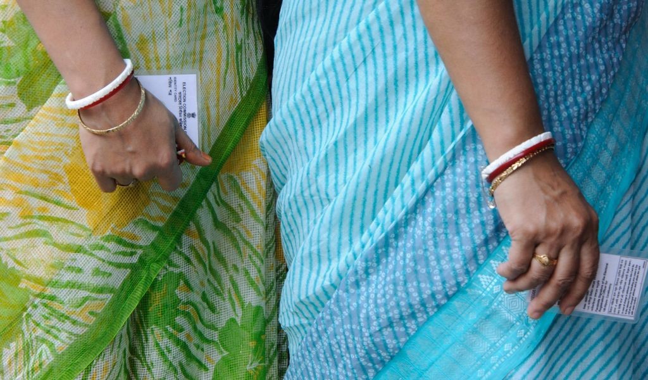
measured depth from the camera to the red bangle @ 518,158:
69.6 cm
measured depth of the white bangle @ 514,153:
69.5 cm
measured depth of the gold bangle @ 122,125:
82.9 cm
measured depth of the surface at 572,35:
74.2 cm
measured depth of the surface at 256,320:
100.3 cm
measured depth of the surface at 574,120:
75.0 cm
